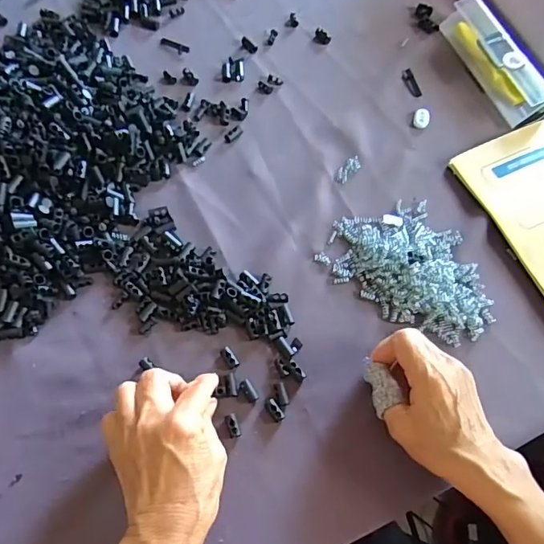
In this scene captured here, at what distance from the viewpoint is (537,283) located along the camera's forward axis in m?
0.41

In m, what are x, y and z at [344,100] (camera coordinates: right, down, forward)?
(0.078, -0.180, 0.513)

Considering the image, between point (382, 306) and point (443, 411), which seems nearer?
point (443, 411)

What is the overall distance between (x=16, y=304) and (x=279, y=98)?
32.1cm

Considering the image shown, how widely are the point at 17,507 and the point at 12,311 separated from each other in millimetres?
151

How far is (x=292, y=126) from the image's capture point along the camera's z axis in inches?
19.48

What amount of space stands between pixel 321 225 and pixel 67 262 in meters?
0.22

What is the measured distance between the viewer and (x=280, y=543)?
1.075ft

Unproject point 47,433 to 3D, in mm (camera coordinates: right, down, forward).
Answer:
(-173, 126, 363)

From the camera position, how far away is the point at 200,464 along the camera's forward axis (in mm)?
295

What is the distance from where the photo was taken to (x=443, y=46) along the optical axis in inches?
21.58

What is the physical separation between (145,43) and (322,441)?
0.45 m

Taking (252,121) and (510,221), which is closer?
(510,221)

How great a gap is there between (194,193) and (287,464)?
0.26m

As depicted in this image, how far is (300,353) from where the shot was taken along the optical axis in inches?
15.62

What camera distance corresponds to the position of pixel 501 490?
11.52 inches

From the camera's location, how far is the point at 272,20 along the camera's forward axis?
56.1 centimetres

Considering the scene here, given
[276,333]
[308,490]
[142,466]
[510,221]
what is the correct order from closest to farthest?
[142,466] < [308,490] < [276,333] < [510,221]

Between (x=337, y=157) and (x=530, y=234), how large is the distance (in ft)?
0.65

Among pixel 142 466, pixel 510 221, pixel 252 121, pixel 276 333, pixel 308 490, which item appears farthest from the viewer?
pixel 252 121

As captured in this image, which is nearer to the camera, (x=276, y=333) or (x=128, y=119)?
(x=276, y=333)

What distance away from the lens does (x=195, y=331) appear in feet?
1.30

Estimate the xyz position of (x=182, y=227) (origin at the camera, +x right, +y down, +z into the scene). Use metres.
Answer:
(-0.081, -0.039, 0.437)
